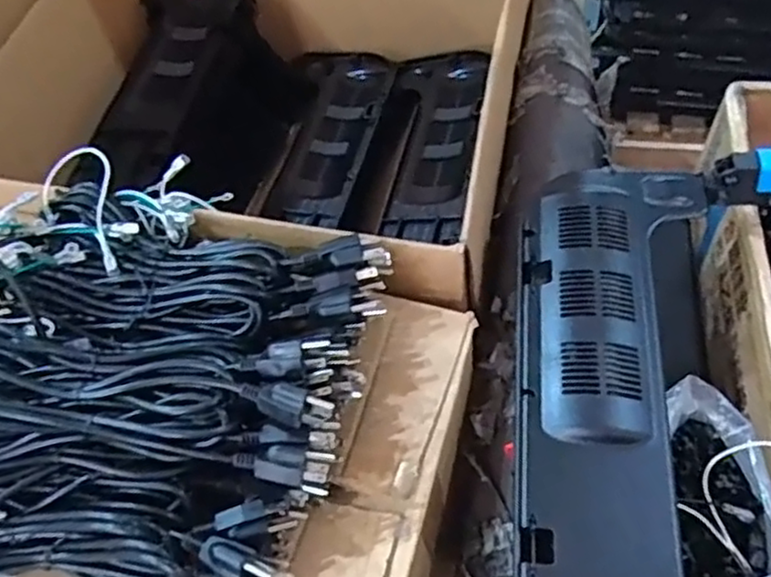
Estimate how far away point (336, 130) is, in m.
0.970
